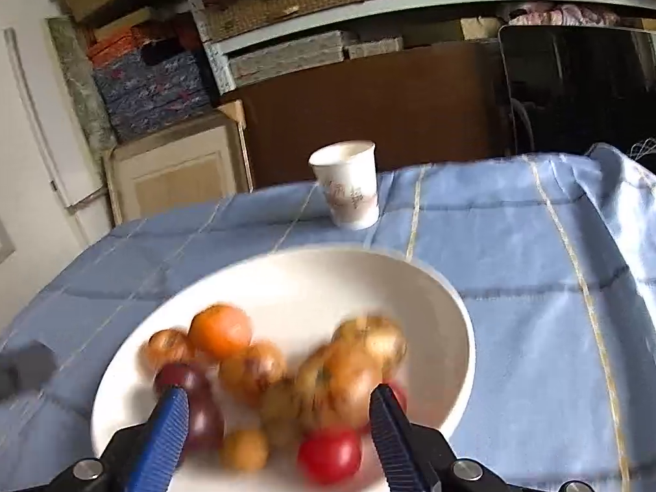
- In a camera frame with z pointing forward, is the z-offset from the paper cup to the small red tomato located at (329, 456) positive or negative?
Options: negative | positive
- negative
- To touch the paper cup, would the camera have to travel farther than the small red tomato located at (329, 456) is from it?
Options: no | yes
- yes
